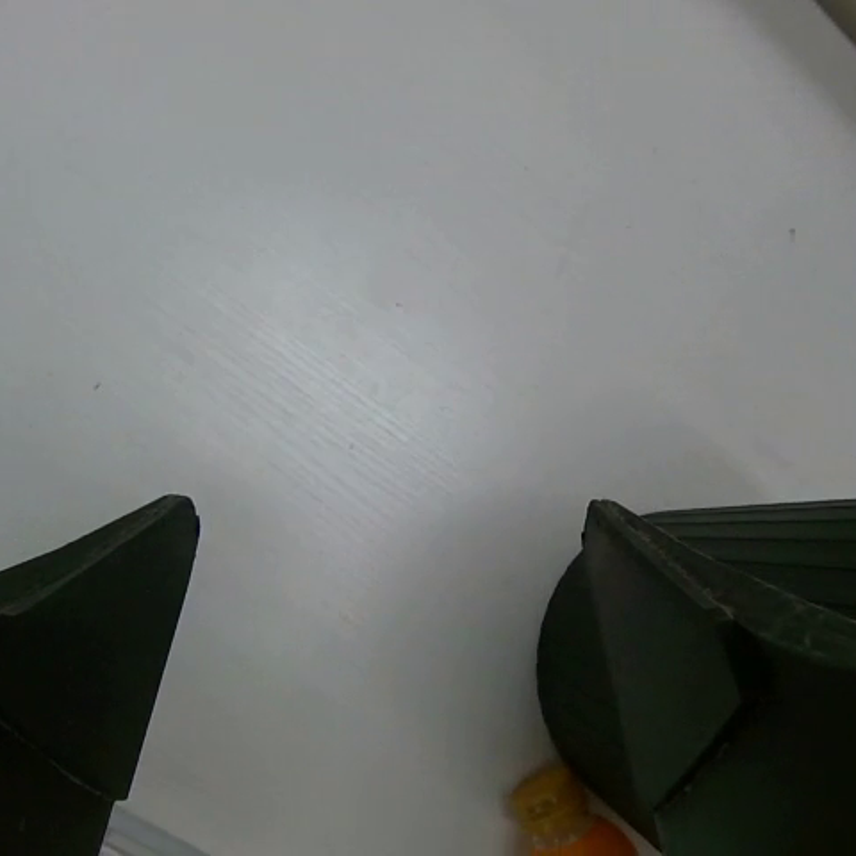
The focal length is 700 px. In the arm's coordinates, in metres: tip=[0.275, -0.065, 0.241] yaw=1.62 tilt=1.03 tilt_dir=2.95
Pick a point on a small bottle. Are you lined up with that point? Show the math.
Small bottle: pixel (550, 801)
Spot straight below the gripper: (239, 507)
Error right in the picture ≈ 0.165 m
Error up in the picture ≈ -0.159 m
Picture right, in the arm's axes = (cos(yaw), sin(yaw)) = (cos(1.62), sin(1.62)) = (-0.049, 0.999)
Picture up, in the arm's axes = (-sin(yaw), cos(yaw)) = (-0.999, -0.049)
Move = error right × picture right + error up × picture up = 0.165 × (-0.049, 0.999) + (-0.159) × (-0.999, -0.049) = (0.151, 0.173) m
New position = tip + move = (0.275, -0.065) + (0.151, 0.173) = (0.426, 0.108) m
Length of the move = √(0.151² + 0.173²) = 0.230 m
Lined up (within 0.02 m)? 0.230 ≥ 0.02, so no
